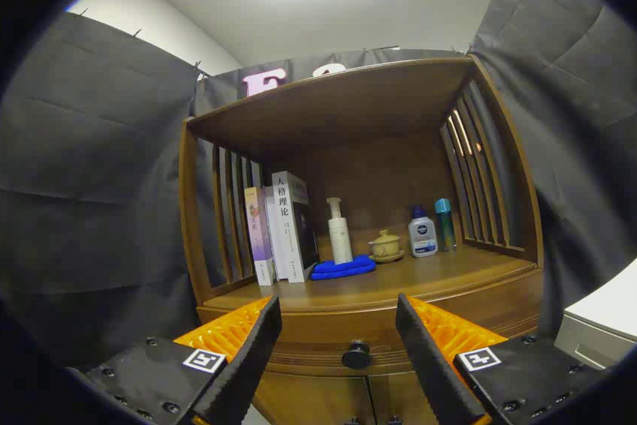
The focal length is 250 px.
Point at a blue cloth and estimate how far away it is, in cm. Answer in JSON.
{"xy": [328, 271], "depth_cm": 47.2}
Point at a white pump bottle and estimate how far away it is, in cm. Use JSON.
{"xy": [338, 222], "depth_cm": 55.6}
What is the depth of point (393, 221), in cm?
63.6
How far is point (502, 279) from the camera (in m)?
0.248
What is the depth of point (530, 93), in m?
0.727
